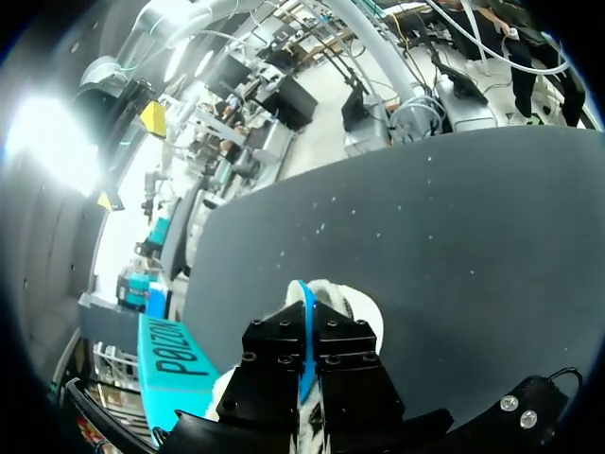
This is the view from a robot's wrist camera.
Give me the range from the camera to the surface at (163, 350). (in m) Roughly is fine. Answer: 0.28
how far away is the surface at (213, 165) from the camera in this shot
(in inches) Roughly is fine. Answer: 133
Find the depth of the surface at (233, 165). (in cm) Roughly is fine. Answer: 218
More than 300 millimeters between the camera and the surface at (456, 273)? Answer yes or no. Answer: No
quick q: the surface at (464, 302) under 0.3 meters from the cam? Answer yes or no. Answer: Yes
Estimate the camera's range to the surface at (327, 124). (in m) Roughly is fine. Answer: 1.71
